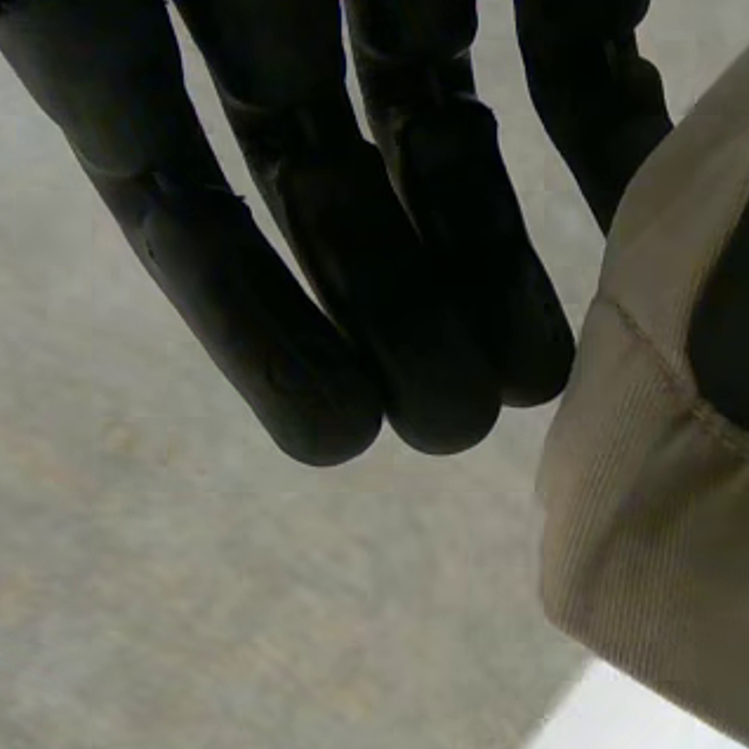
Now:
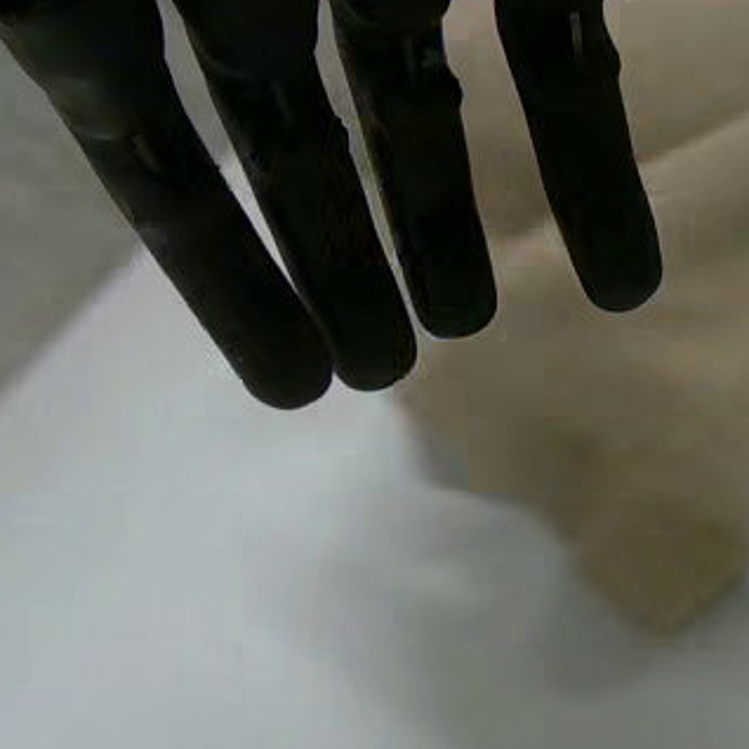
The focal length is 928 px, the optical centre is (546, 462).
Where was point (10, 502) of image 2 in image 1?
[629, 712]
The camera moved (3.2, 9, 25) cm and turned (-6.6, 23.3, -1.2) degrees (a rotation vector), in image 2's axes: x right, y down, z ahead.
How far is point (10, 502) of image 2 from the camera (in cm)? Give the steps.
In image 1: (629, 712)
Lens distortion: small
Corrected for the turn = (629, 712) rotated by (6.6, -23.3, 1.2) degrees = (239, 606)
Parallax in x = 239 - 10 = 229 px
Pixels from centre = 239 - 546 = -307 px
Depth = (focal length · move right - pixels from centre · move ahead) / parallax = (928 · 3.2 - (-307) · 25) / 229 = (2969.6 - (-7675)) / 229 = 10644.6 / 229 = 46.5 cm
